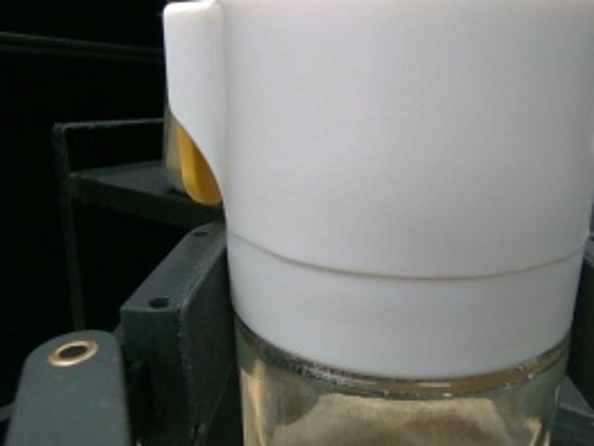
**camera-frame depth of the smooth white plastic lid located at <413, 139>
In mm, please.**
56

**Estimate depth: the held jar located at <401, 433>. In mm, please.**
67

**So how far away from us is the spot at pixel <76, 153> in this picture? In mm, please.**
320

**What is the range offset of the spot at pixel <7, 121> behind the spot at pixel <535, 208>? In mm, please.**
1018

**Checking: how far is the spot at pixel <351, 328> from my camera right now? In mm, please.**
65

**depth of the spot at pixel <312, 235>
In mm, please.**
63

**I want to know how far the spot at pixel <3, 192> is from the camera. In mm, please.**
1093

